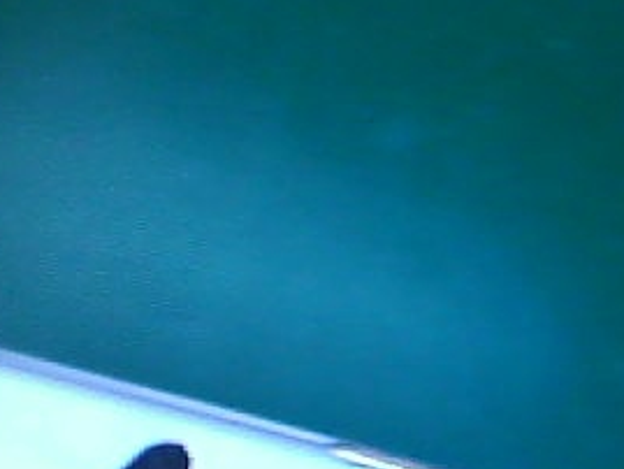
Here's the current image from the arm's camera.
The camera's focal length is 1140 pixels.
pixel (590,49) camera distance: 249 mm.
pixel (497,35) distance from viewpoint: 253 mm.
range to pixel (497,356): 235 mm.
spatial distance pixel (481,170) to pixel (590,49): 37 mm.
